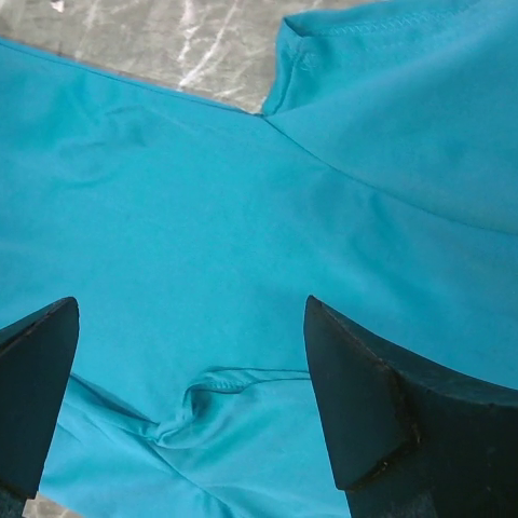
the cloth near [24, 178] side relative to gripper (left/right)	left
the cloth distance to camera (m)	0.308
